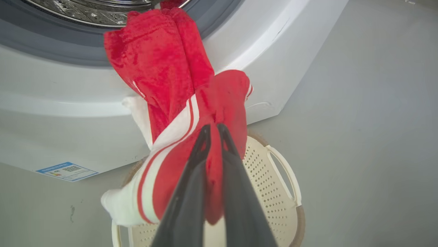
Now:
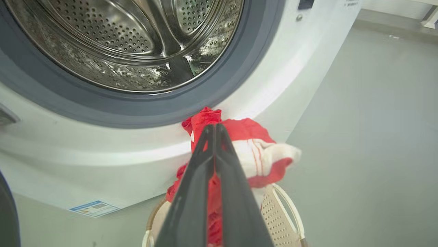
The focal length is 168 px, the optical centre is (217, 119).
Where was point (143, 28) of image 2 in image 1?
out of view
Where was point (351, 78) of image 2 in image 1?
[360, 43]
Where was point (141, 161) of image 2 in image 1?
[110, 114]
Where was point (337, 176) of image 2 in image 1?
[337, 145]
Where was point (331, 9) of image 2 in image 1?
out of view
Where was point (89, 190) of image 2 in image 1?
[52, 148]
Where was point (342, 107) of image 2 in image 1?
[348, 73]
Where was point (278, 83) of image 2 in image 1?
[283, 15]
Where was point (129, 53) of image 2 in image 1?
out of view
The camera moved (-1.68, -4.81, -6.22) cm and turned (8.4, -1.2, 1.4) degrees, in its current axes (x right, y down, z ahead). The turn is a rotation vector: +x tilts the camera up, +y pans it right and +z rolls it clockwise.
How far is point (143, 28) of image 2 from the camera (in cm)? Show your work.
Match in image 1: out of view, so can't triangulate
Depth by eye ≈ 52.9 cm
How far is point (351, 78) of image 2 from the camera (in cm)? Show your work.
Match in image 1: (360, 43)
Lens distortion: too large to triangulate
Depth by eye ≈ 85.6 cm
